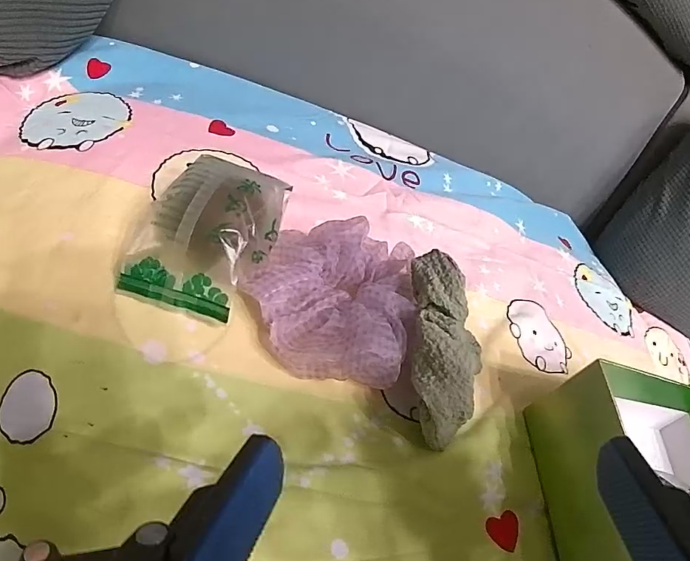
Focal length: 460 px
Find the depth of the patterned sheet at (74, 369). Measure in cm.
roughly 18.2cm
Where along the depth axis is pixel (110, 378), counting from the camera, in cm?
roughly 18.8cm
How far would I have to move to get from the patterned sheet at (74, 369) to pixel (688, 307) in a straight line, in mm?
roughly 674mm
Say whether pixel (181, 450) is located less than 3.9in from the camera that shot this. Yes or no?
no
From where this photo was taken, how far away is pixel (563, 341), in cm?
roughly 36.8cm
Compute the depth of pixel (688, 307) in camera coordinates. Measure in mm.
roughly 492mm
